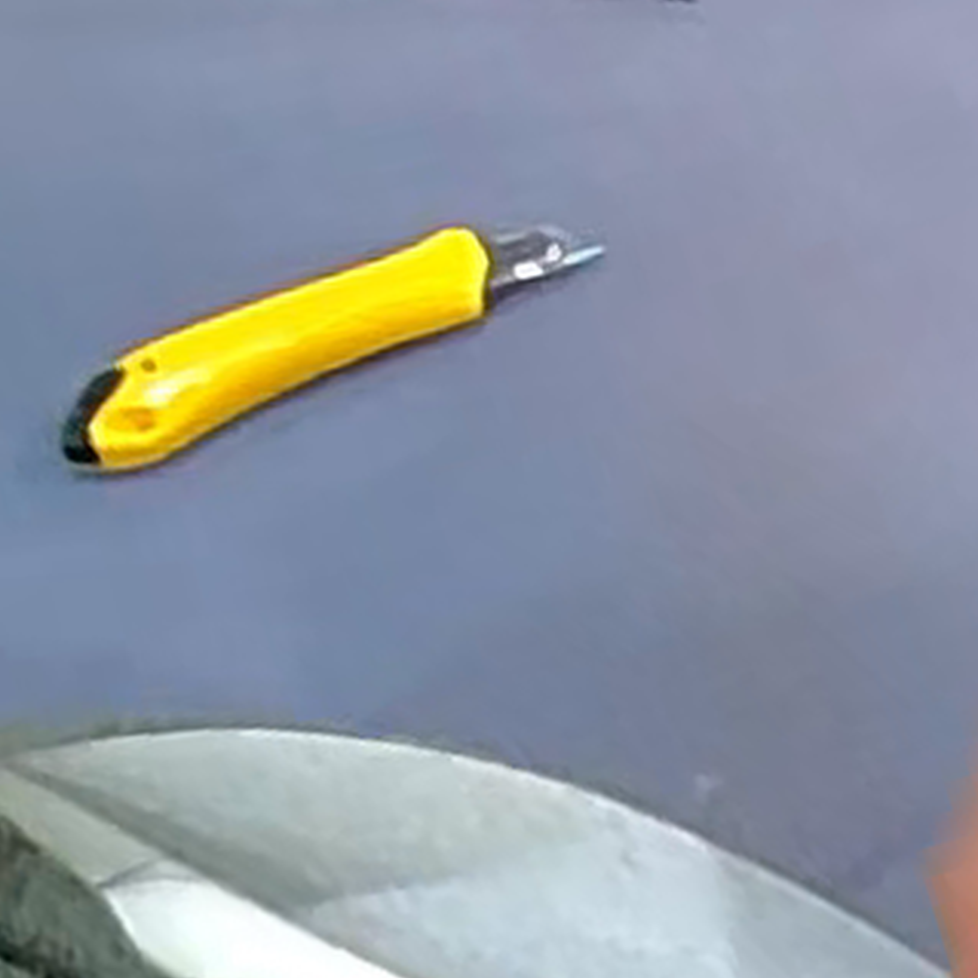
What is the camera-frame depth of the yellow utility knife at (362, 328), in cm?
65.4
